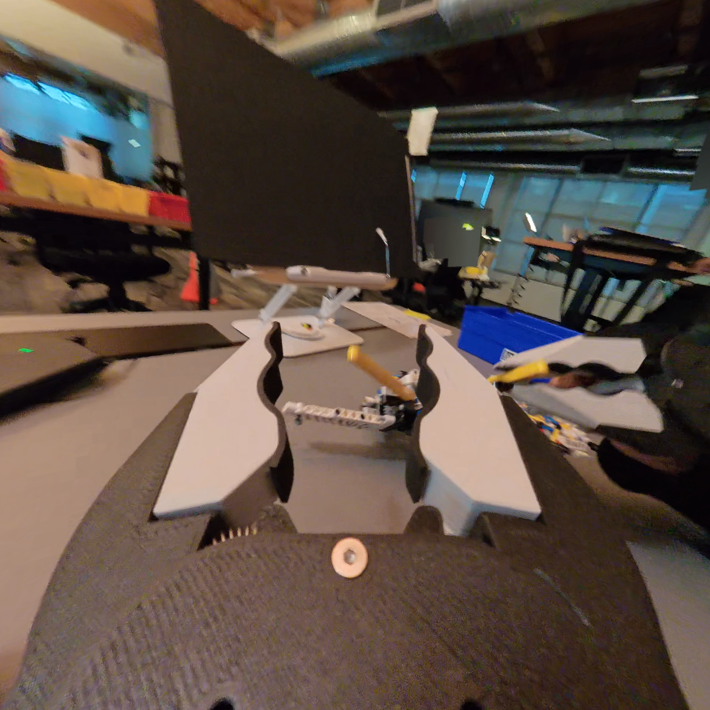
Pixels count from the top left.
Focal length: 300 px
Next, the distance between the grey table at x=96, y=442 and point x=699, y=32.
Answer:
496.7 centimetres.
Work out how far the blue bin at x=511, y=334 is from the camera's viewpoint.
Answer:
63.1 centimetres.
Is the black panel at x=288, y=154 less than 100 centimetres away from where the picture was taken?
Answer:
Yes.
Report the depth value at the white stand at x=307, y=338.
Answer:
56.1 centimetres.
